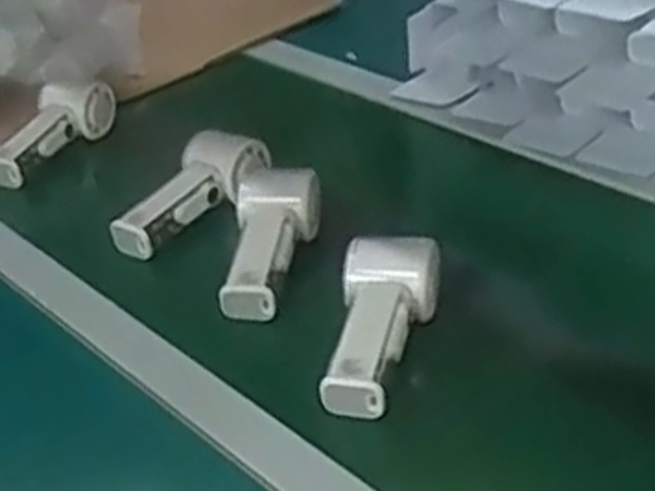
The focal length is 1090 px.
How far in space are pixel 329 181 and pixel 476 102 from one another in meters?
0.407

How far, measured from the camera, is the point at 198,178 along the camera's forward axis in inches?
36.14

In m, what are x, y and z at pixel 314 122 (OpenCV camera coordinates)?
(-0.017, -0.153, 1.374)

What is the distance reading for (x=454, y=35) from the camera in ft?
3.691

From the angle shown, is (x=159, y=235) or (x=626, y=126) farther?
(x=626, y=126)

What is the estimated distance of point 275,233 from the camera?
0.859 meters

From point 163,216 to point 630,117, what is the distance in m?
0.422

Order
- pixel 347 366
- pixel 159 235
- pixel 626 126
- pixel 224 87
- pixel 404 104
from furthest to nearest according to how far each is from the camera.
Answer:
1. pixel 224 87
2. pixel 404 104
3. pixel 626 126
4. pixel 159 235
5. pixel 347 366

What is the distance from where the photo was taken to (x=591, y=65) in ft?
3.266

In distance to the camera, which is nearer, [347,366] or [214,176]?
[347,366]

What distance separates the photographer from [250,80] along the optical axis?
1272mm

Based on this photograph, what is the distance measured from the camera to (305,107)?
134.5cm

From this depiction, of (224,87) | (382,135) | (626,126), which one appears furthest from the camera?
(382,135)

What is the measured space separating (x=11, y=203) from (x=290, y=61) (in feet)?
1.224

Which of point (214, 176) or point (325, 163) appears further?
point (325, 163)

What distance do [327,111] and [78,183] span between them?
0.385 metres

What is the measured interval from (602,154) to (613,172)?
0.157 ft

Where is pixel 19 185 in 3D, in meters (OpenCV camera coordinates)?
(-0.294, -0.058, 1.020)

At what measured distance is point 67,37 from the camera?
1.148m

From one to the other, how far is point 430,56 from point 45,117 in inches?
15.69

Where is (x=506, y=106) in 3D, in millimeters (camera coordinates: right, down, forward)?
(169, -133, 1078)

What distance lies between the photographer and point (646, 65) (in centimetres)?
97.6

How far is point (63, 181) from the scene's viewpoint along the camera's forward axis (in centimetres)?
106.4
